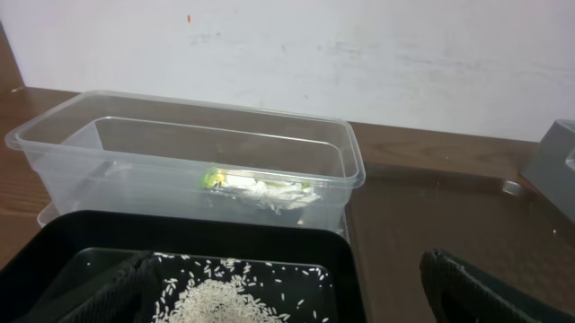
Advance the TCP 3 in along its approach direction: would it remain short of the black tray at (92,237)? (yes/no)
yes
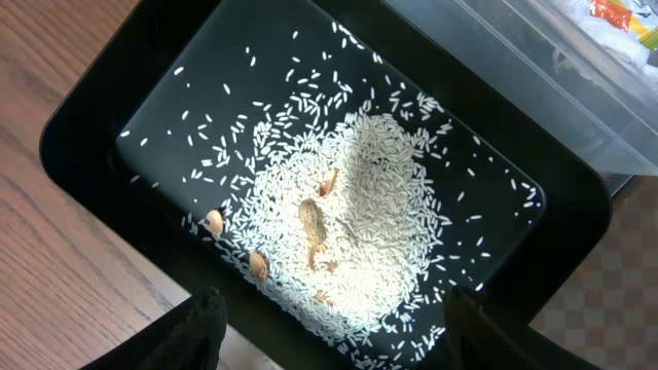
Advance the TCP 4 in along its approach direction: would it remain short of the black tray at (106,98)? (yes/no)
yes
